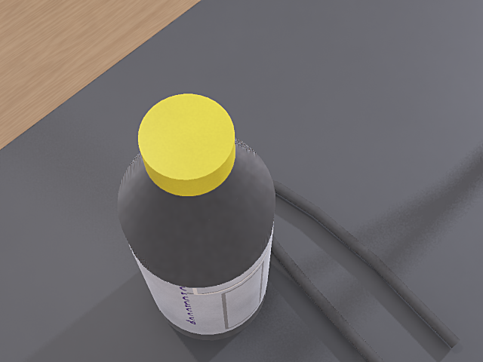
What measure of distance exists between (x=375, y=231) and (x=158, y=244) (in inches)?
6.78

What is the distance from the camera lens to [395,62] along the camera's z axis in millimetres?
432

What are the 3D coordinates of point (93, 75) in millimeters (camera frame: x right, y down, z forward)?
(-275, -198, 1327)

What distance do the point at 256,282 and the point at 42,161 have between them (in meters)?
0.166

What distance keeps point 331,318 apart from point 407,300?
41 mm

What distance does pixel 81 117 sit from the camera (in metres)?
0.418

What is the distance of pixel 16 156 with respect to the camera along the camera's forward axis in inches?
16.05

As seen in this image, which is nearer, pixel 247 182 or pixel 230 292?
pixel 247 182

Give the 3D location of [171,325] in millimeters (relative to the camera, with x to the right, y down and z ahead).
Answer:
(-36, 74, 365)

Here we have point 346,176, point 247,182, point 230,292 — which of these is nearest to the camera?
point 247,182

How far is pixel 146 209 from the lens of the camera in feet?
0.805

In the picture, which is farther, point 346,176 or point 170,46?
point 170,46

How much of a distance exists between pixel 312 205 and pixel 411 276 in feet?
0.212

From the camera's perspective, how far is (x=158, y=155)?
0.218 metres

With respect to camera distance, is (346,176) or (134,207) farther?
(346,176)

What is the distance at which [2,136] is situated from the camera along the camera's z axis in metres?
1.276

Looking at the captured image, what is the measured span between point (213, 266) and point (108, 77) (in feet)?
0.688

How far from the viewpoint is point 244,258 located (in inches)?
10.19

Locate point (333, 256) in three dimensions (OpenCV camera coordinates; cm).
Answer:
(4.9, 4.0, 38.3)

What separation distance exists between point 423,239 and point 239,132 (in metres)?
0.119

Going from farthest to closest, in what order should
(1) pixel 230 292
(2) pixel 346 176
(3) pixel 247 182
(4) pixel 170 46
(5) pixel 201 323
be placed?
(4) pixel 170 46 > (2) pixel 346 176 > (5) pixel 201 323 > (1) pixel 230 292 > (3) pixel 247 182

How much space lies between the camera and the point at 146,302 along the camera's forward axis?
37.3 cm

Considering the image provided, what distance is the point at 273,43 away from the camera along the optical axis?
1.438 ft
